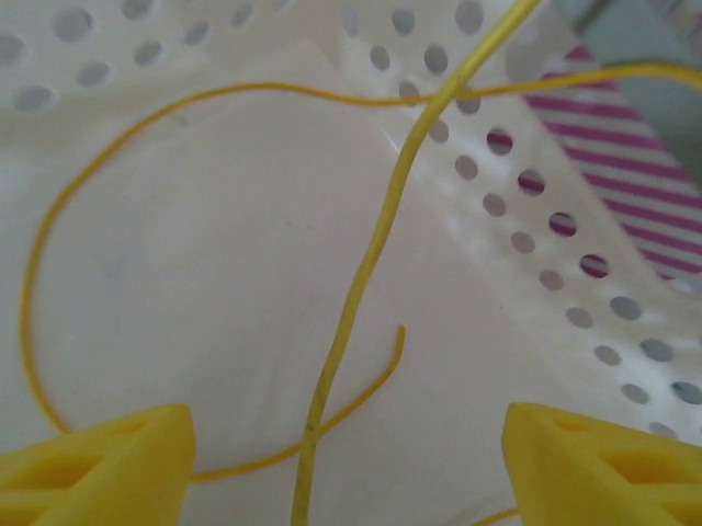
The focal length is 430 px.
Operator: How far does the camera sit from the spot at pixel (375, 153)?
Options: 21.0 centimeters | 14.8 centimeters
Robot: 14.8 centimeters
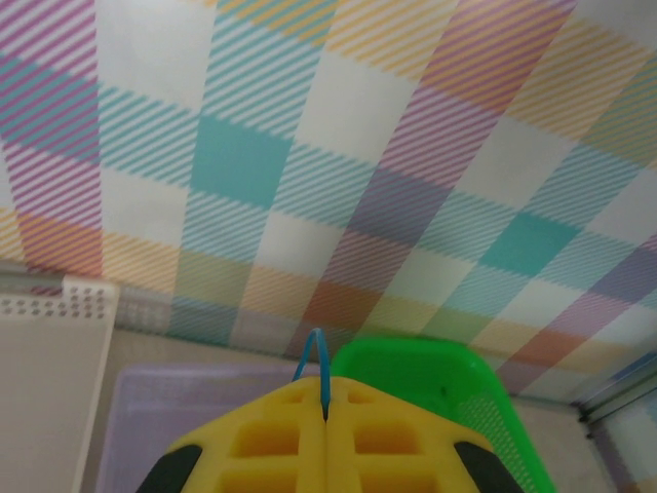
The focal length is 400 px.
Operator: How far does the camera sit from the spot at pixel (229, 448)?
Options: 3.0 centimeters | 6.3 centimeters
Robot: 6.3 centimeters
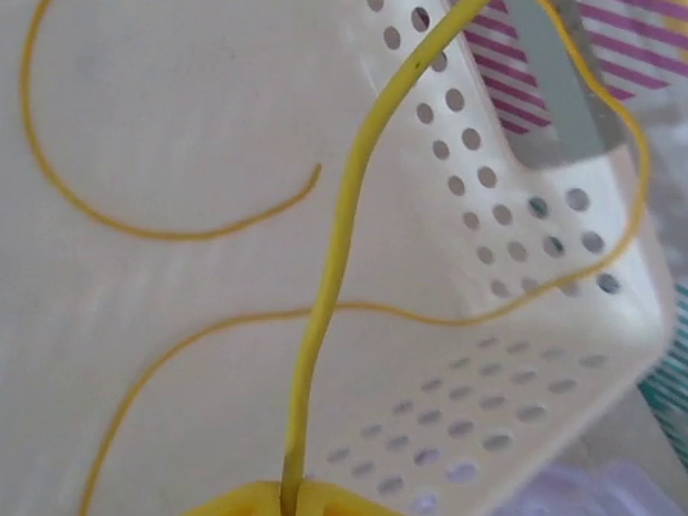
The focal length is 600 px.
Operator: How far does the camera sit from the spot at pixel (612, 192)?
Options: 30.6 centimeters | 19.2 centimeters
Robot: 19.2 centimeters
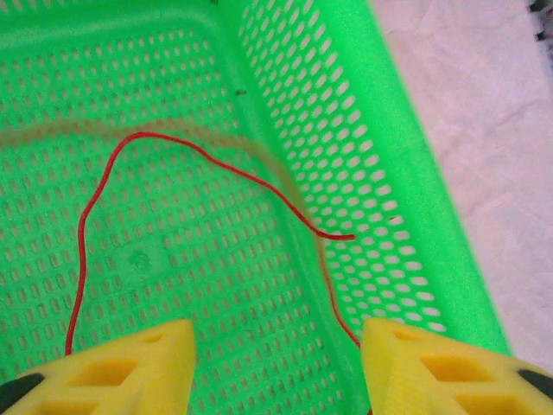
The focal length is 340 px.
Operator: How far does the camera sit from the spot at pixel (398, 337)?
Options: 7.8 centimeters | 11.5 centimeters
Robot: 7.8 centimeters
